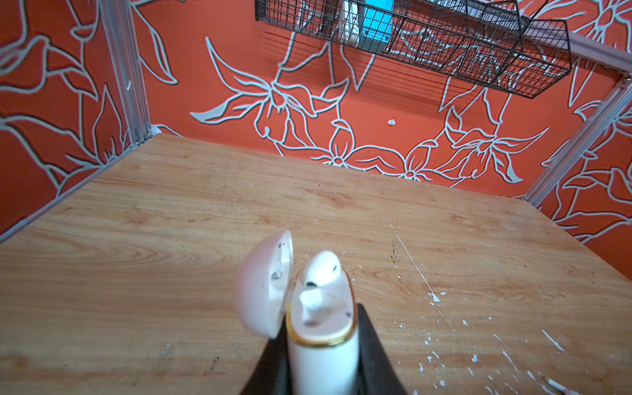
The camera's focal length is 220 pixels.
Prompt: Width of the earbud please. Use a full sentence.
Response: The earbud measures 1.5 cm across.

Prompt: I want to know how far the cream case is from the camera. Use a full sentence.
Response: The distance between the lens and the cream case is 7.0 cm.

Prompt: The earbud seen at (323,268) from the cream case seen at (268,298), distance? Use a full sentence.
Response: In the real scene, the earbud seen at (323,268) and the cream case seen at (268,298) are separated by 2.3 cm, point to point.

